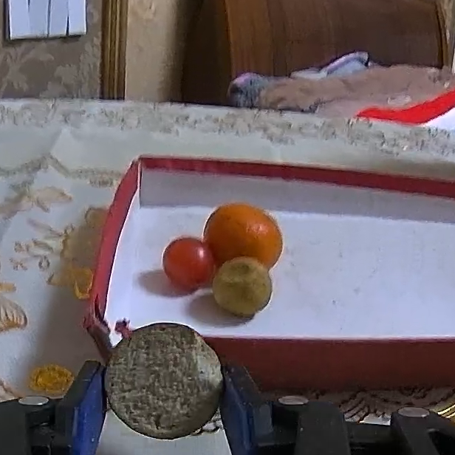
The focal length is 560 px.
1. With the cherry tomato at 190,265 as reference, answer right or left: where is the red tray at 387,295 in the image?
right
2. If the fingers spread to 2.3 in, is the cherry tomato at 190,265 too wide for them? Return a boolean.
false
